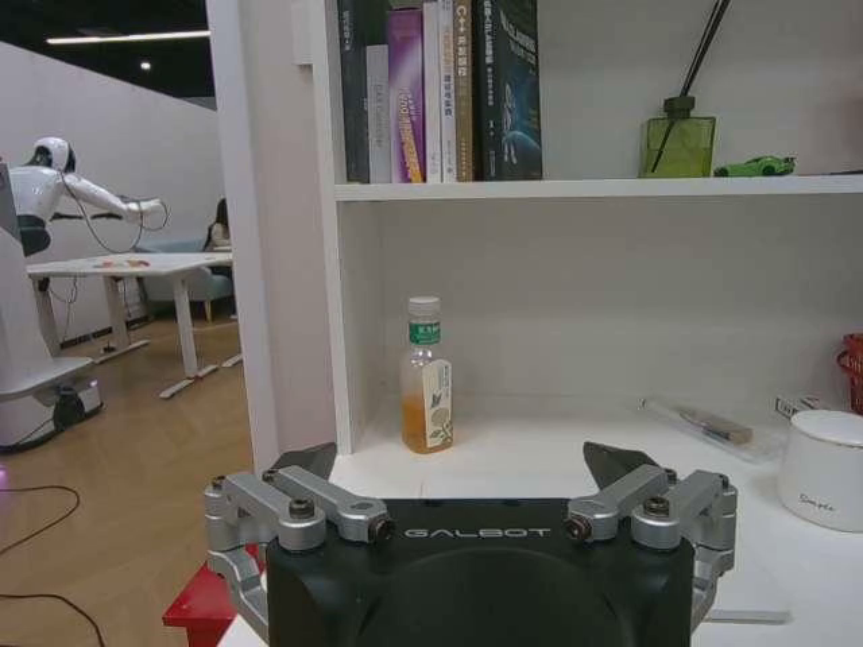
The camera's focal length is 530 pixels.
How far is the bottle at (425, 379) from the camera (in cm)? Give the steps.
True span ≈ 20.3 cm
Opposite edges: (424, 296), (427, 451)
Span in pixels = sqrt((427 - 424)^2 + (451 - 296)^2) = 155 px
Distance from the camera = focal length * true span / span in pixels = 530 * 20.3 / 155 = 69.4 cm
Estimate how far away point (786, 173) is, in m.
0.582
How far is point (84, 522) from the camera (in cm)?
188.4
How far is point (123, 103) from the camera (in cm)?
459.8
